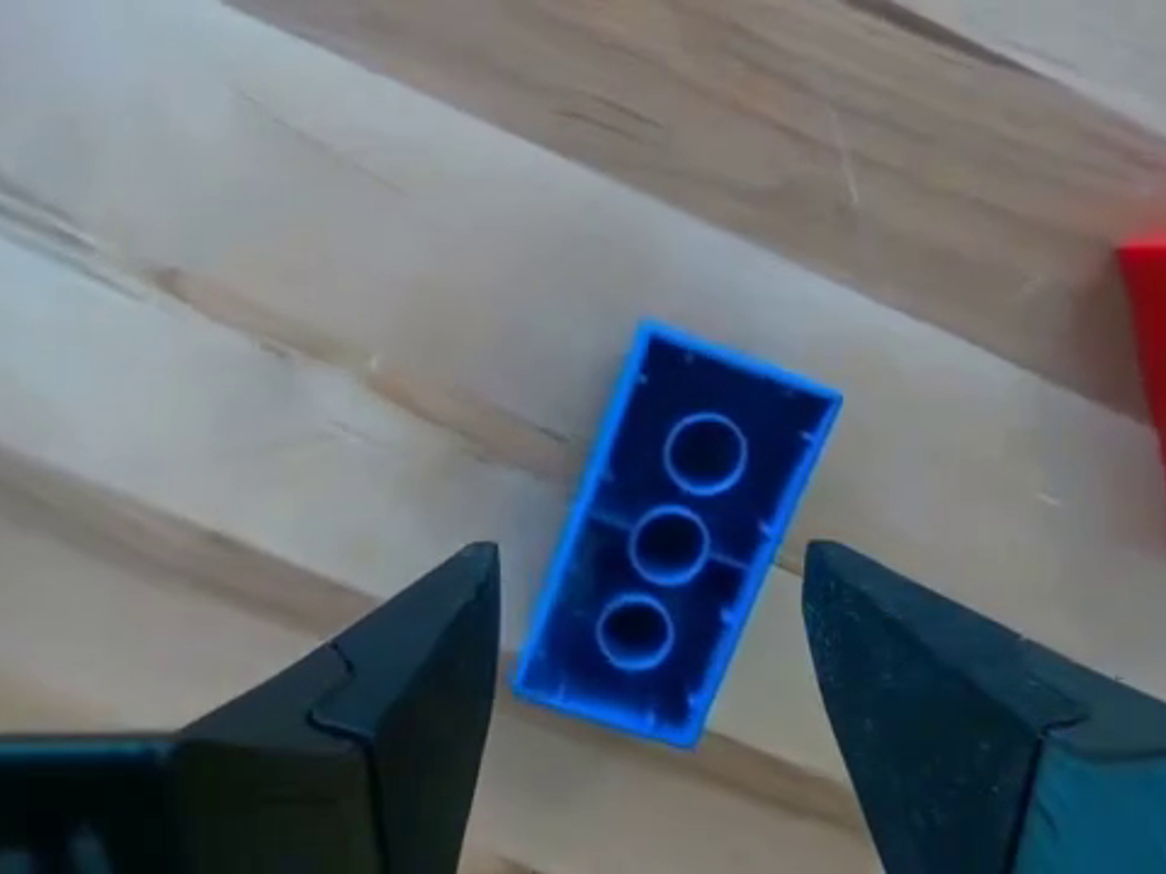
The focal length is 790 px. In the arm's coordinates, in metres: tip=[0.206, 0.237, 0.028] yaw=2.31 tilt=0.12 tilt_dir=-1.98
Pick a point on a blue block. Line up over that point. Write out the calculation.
Blue block: at (720, 423)
Going straight down, the gripper lands at: (657, 527)
Offset right in the image ≈ 0.010 m
Offset up in the image ≈ 0.017 m
Image right, in the arm's axes = (cos(yaw), sin(yaw)) = (cos(2.31), sin(2.31)) = (-0.674, 0.739)
Image up, in the arm's axes = (-sin(yaw), cos(yaw)) = (-0.739, -0.674)
Move = offset right × image right + offset up × image up = 0.010 × (-0.674, 0.739) + 0.017 × (-0.739, -0.674) = (-0.019, -0.004) m
Target = tip + move = (0.206, 0.237) + (-0.019, -0.004) = (0.187, 0.233) m
Distance to move = √((-0.019)² + (-0.004)²) = 0.019 m
Lined up before moving (within 0.02 m)? 0.019 < 0.02, so yes
